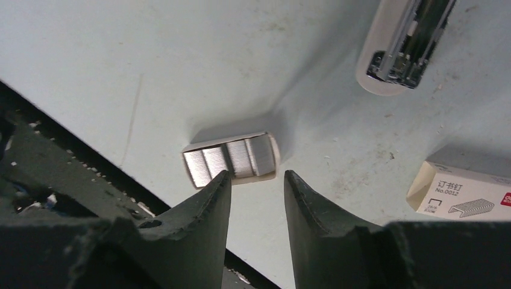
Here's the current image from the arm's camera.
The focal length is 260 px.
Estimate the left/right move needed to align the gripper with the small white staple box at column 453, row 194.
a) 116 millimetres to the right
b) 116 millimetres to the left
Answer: a)
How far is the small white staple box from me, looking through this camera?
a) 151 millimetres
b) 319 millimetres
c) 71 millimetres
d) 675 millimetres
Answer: a)
